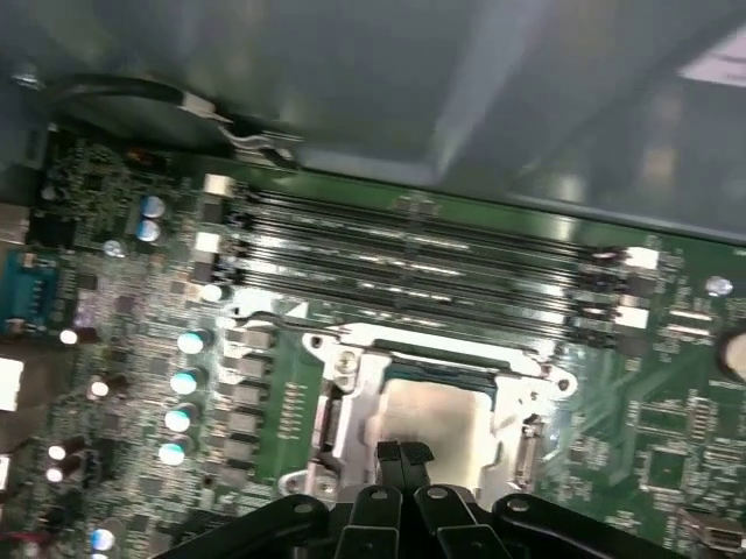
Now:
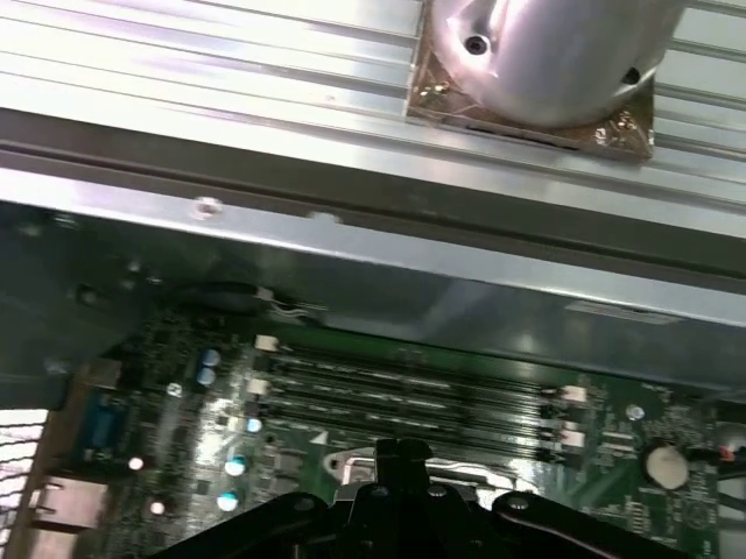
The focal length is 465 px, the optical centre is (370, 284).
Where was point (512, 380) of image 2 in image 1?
[554, 240]
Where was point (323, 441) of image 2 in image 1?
[302, 315]
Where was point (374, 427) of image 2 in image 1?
[368, 299]
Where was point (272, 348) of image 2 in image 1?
[227, 193]
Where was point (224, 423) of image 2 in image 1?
[178, 290]
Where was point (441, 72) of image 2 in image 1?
out of view
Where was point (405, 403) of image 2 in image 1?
[408, 268]
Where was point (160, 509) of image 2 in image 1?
[103, 388]
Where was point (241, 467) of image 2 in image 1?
[201, 343]
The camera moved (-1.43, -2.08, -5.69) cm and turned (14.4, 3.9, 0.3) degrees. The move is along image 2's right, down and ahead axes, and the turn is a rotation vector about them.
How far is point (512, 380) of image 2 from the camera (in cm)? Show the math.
In image 1: (554, 240)
Lens distortion: small
Corrected for the turn = (554, 240) rotated by (-14.4, -3.9, -0.3) degrees = (519, 356)
Shift in y = 356 - 380 = -24 px
Pixels from centre = 356 - 284 = 72 px
Depth = (focal length * move down - pixels from centre * move ahead) / shift = (465 * (-2.08) - 72 * (-5.69)) / (-24) = (-967.2 - (-409.68)) / (-24) = -557.52 / (-24) = 23.2 cm
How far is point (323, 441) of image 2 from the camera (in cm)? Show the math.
In image 1: (302, 315)
Lens distortion: small
Corrected for the turn = (302, 315) rotated by (-14.4, -3.9, -0.3) degrees = (265, 439)
Shift in x = 265 - 323 = -58 px
Pixels from centre = 265 - 370 = -105 px
Depth = (focal length * move right - pixels from centre * move ahead) / shift = (465 * (-1.43) - (-105) * (-5.69)) / (-58) = (-664.95 - 597.45) / (-58) = -1262.4 / (-58) = 21.8 cm
